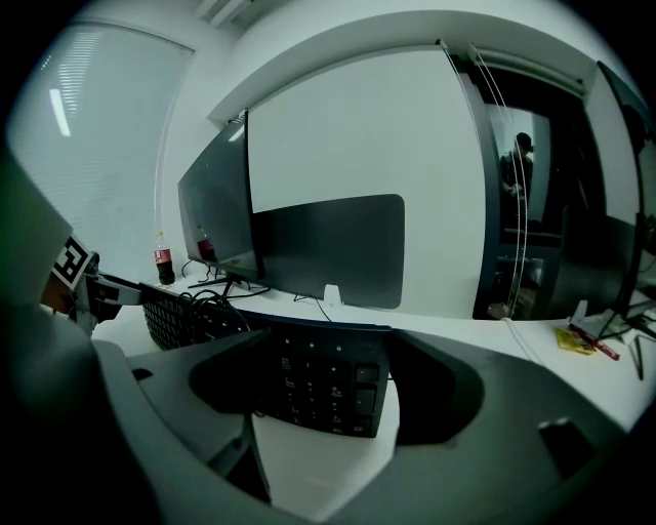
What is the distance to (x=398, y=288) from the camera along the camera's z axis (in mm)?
301

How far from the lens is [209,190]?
1.125 ft

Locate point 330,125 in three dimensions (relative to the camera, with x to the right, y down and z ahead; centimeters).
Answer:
(0.0, -32.7, 31.4)

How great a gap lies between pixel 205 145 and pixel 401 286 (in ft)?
4.311

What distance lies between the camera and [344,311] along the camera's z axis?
0.357 meters

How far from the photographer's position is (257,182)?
448mm

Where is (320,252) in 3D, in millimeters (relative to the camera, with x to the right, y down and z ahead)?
(-24, -13, 364)

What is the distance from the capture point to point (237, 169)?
0.882ft

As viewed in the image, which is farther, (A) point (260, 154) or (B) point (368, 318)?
(A) point (260, 154)

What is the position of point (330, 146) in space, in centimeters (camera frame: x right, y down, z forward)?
(0.0, -26.9, 32.5)

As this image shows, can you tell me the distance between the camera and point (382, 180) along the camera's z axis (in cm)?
28.7

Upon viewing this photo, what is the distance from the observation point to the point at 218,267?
0.420 meters

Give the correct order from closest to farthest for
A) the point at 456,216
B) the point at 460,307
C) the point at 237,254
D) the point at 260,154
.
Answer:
the point at 456,216, the point at 460,307, the point at 237,254, the point at 260,154

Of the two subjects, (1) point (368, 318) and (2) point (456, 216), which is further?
(1) point (368, 318)

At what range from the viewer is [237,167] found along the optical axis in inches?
10.55

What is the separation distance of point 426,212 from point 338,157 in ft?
0.748

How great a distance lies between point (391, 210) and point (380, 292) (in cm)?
16.9

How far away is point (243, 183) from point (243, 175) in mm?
15

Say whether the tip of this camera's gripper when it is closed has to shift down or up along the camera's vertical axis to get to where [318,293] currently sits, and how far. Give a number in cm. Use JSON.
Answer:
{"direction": "down", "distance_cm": 4.0}

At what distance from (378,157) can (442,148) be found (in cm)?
12.8

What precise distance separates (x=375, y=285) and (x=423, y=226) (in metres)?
0.155

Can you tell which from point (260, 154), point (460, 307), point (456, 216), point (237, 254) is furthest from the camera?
point (260, 154)

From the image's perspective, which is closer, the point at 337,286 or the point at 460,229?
the point at 460,229

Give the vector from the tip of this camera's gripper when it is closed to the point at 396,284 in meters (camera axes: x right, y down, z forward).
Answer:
(0.141, 0.000, 0.194)

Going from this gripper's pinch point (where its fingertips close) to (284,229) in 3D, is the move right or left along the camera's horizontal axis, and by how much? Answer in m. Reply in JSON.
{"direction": "left", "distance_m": 0.115}

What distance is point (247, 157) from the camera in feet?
0.839

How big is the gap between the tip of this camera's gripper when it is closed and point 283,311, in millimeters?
292
